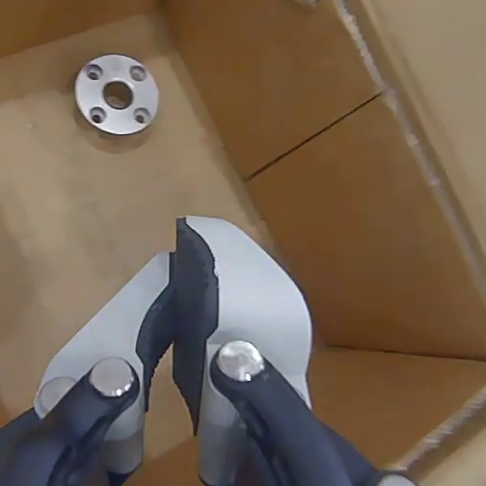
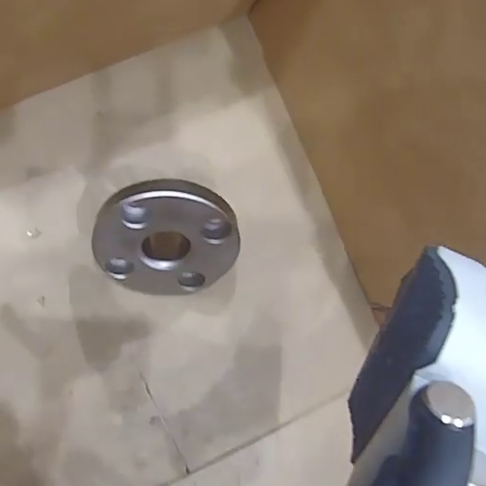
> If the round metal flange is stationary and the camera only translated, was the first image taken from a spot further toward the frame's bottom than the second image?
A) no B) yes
B)
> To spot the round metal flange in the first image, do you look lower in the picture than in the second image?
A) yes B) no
B)
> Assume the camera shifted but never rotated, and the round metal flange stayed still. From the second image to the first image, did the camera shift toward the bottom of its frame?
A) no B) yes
B)
